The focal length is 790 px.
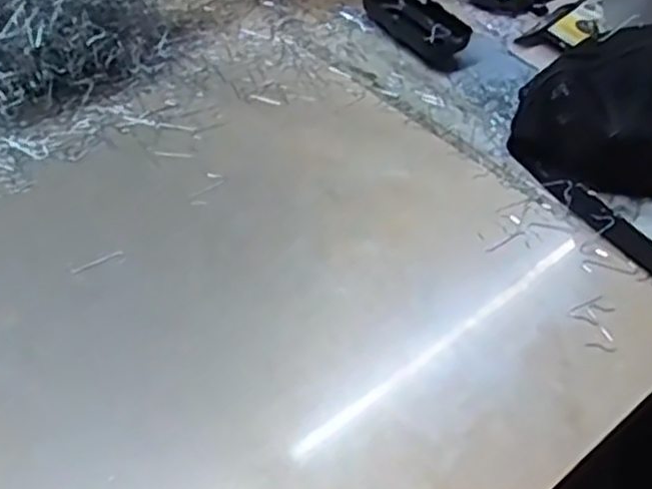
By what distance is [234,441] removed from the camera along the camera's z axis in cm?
41.2

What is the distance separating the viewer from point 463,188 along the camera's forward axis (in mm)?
558

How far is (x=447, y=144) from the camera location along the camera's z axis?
0.60 m

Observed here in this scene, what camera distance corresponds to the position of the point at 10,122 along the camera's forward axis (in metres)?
0.58

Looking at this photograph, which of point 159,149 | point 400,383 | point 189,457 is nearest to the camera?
point 189,457

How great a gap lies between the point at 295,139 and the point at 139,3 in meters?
0.17

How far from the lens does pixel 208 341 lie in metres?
0.46

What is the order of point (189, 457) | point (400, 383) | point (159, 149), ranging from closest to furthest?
1. point (189, 457)
2. point (400, 383)
3. point (159, 149)

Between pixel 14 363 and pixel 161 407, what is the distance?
0.281 feet

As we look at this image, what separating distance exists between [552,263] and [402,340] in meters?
0.12

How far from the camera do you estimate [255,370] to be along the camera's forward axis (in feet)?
1.47

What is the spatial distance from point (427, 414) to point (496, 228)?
15.6 centimetres

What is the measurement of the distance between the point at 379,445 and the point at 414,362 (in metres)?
0.06

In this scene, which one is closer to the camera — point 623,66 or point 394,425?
point 394,425

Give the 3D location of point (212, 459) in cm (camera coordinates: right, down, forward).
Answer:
(-5.6, 10.7, 40.3)

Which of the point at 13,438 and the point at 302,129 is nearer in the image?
the point at 13,438

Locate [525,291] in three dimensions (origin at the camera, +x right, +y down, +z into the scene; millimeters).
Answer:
(124, 29, 491)

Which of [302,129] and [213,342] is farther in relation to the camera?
[302,129]

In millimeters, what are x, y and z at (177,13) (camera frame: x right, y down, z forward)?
(-135, -210, 714)

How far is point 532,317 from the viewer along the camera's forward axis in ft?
1.56

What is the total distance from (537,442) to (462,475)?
4.4 centimetres

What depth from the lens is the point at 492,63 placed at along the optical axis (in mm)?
692

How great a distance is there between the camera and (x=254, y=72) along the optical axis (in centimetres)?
65.9
